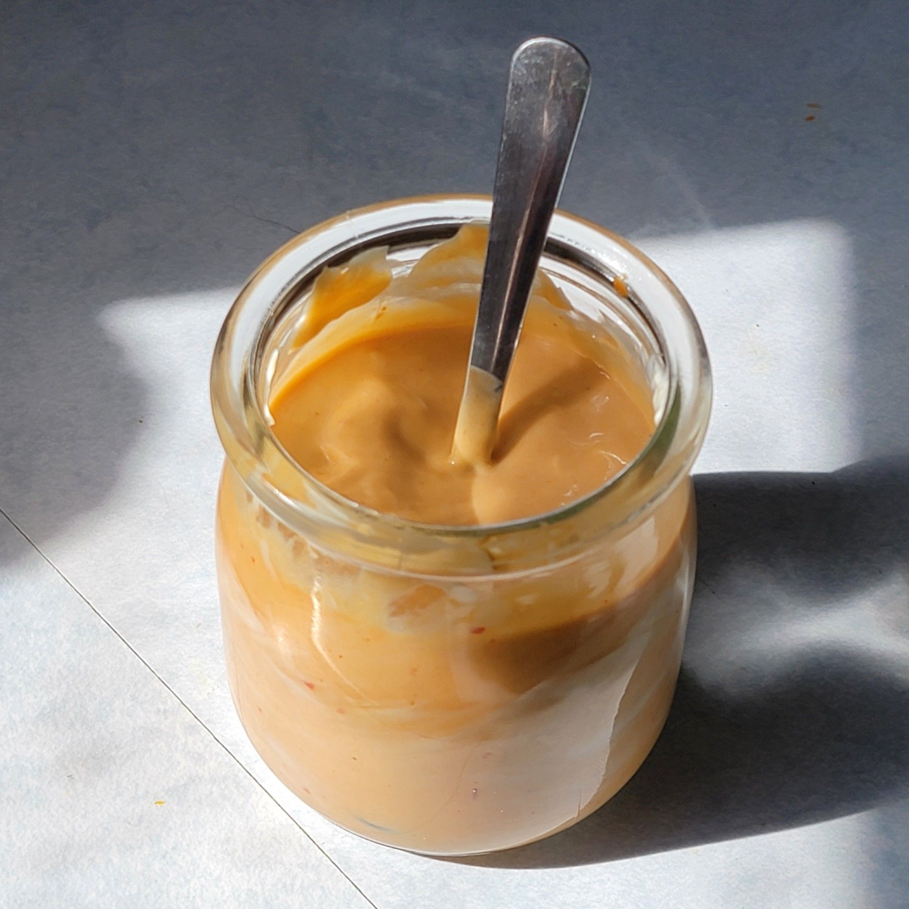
> The metal spoon seen at (521, 222) or the surface at (175, 712): which one is nearer the camera?
A) the metal spoon seen at (521, 222)
B) the surface at (175, 712)
A
> Taking depth into account, what's the distance between the small glass jar seen at (457, 610) and the metal spoon seen at (521, 222)?
A) 5.3 centimetres
B) 0.6 centimetres
C) 2.5 centimetres
D) 1.2 centimetres
A
> What's the camera's distance to the small glass jar seen at (457, 610)?
A) 46.4 centimetres
B) 26.6 centimetres
C) 81.2 centimetres
B
> How far into the scene is the surface at (333, 616), counting from the camera?
A) 27.3 centimetres
B) 55.6 centimetres
C) 13.4 centimetres
D) 6.6 centimetres
A
> What's the camera's distance to the surface at (52, 671)?
A) 72.6 centimetres
B) 318.3 centimetres
C) 34.7 centimetres
D) 152.0 centimetres
C
> What's the depth of the surface at (658, 465) in this frame?
A) 26.5 centimetres
B) 13.0 centimetres
A
